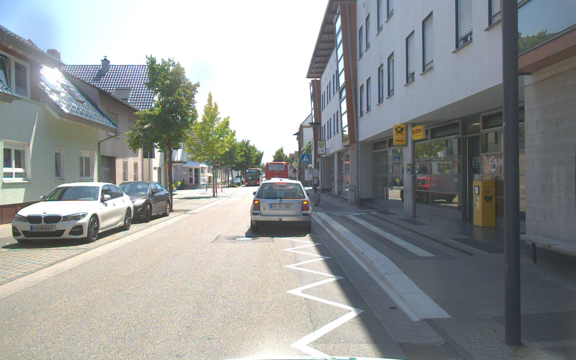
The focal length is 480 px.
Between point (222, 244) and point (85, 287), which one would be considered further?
point (222, 244)

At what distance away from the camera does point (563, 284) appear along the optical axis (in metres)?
6.31

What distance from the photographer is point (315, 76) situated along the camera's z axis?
54.8m

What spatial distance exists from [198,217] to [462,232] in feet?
36.7

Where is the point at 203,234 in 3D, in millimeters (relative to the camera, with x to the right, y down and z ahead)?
(-2485, 1518, 13434)

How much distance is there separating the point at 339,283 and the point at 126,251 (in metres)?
5.54

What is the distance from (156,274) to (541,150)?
21.7 ft

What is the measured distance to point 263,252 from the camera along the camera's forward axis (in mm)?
9995

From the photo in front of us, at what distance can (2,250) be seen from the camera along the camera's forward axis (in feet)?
36.3

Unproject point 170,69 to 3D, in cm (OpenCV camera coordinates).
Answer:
(-588, -492, 2329)

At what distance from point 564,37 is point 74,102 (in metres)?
21.6

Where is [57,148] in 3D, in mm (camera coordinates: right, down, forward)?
(-10349, -1184, 21325)

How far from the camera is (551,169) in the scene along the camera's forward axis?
770 cm

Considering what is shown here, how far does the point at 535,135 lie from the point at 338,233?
18.9 ft

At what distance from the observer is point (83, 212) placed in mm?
11853

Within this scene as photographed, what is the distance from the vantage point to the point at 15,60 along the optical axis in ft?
58.6

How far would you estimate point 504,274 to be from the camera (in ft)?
22.9

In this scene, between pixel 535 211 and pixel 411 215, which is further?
pixel 411 215

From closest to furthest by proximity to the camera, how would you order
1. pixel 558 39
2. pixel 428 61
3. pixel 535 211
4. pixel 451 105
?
pixel 558 39, pixel 535 211, pixel 451 105, pixel 428 61

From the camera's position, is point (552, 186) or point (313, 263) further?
point (313, 263)

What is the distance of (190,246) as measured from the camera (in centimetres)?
1102

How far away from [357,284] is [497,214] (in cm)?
752

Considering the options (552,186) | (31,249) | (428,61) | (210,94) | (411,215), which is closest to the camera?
(552,186)
